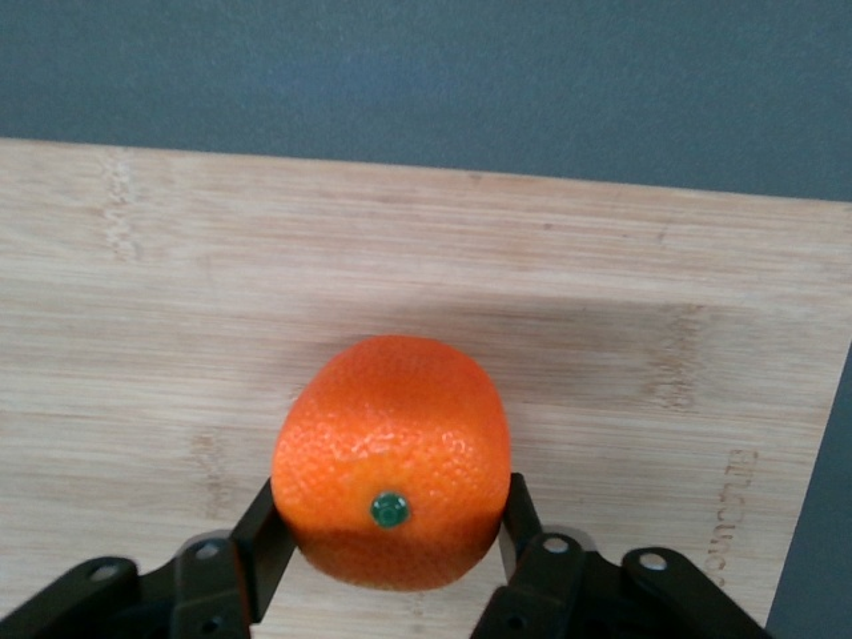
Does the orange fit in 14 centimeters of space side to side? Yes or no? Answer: yes
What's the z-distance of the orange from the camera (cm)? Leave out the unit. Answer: 11.6
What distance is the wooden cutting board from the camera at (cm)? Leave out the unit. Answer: 16.6
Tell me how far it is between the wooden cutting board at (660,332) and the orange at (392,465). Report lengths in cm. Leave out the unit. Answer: 10.1
